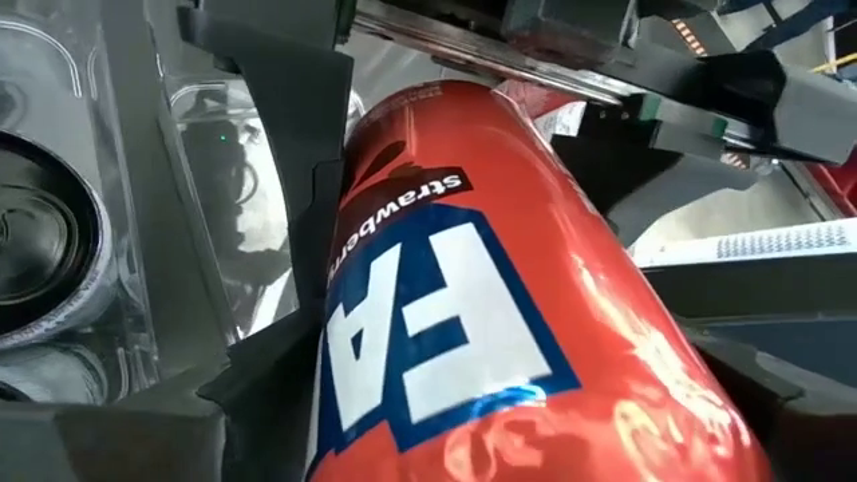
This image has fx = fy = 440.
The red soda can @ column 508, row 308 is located 1.9 in from the end effector's fingertips.
